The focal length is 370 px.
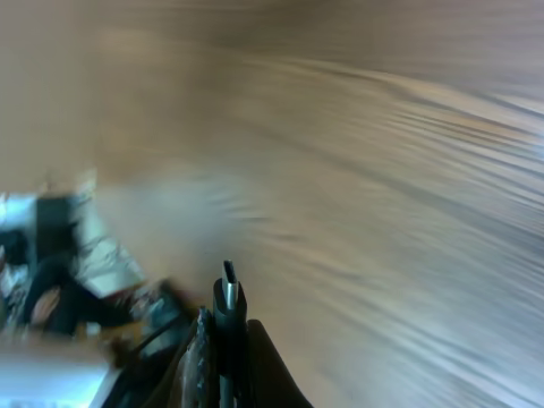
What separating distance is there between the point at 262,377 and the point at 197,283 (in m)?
0.43

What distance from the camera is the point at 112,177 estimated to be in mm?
614

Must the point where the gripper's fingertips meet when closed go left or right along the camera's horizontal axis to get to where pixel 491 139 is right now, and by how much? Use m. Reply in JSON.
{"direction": "right", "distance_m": 0.136}

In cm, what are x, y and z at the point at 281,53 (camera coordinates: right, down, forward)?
(0.8, -13.0, 31.9)

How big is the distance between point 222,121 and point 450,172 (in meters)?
0.23

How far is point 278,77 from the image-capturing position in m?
0.33

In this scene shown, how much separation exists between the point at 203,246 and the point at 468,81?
326mm

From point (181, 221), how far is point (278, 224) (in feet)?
0.57

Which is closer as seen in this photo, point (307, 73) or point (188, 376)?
point (188, 376)

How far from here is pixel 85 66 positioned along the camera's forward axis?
0.62 metres

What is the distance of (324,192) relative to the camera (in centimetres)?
31.2

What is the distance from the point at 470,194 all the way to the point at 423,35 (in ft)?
0.34

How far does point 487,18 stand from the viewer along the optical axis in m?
0.21

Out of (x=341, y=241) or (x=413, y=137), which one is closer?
(x=413, y=137)

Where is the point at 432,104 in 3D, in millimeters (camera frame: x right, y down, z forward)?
(102, -63, 243)

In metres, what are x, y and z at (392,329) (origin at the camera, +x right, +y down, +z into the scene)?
(0.091, 0.095, 0.289)

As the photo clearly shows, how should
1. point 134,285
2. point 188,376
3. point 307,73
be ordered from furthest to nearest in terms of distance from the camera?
point 134,285 → point 307,73 → point 188,376

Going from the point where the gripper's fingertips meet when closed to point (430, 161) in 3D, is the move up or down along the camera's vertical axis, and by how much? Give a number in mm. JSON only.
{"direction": "up", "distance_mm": 62}

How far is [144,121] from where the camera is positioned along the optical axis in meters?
0.50

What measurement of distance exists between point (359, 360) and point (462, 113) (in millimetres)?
207

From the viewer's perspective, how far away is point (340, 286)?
31.6 cm

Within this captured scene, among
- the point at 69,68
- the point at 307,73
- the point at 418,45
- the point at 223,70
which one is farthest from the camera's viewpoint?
the point at 69,68

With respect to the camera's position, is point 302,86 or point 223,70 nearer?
point 302,86

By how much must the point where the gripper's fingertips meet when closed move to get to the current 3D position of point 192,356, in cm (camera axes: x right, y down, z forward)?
(-0.6, -0.5, -2.6)

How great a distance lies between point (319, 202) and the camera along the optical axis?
0.32 meters

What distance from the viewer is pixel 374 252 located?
289mm

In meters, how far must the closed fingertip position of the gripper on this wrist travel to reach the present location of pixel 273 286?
0.28
